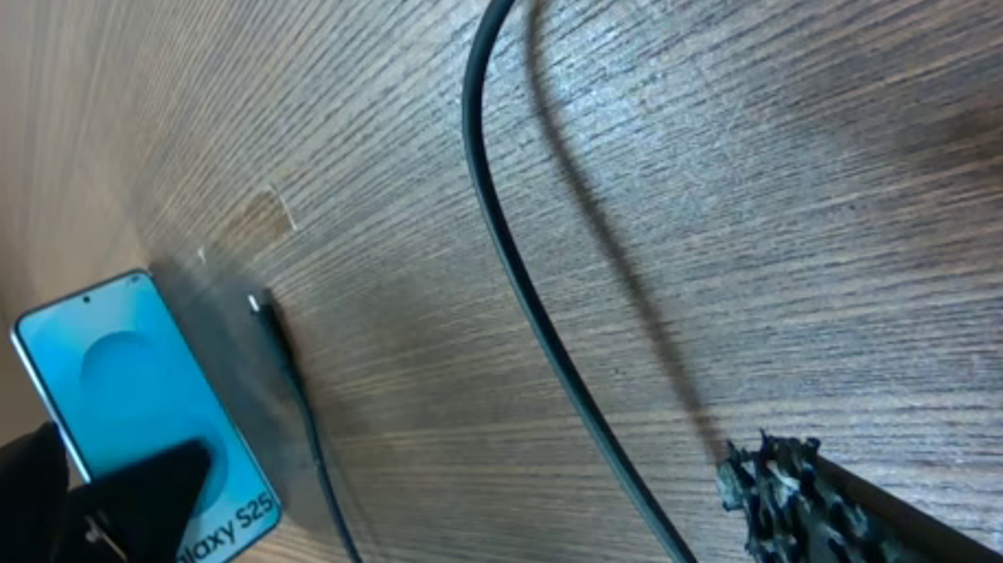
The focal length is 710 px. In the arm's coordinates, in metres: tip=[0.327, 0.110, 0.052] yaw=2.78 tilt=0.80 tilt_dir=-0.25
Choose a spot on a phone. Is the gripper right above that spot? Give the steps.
Phone: pixel (101, 345)
Spot straight below the gripper: (657, 278)
Gap right in the image: about -0.238 m
Gap up in the image: about -0.141 m
Image right, in the arm's axes = (cos(yaw), sin(yaw)) = (cos(2.78), sin(2.78)) = (-0.935, 0.354)
Image up, in the arm's axes = (-sin(yaw), cos(yaw)) = (-0.354, -0.935)
Move = gap right * image right + gap up * image up = -0.238 * (-0.935, 0.354) + (-0.141) * (-0.354, -0.935) = (0.272, 0.048) m
New position = tip + move = (0.327, 0.110) + (0.272, 0.048) = (0.599, 0.158) m
Distance to move = sqrt(0.272^2 + 0.048^2) = 0.276 m
Lined up (within 0.02 m)? 0.276 >= 0.02, so no
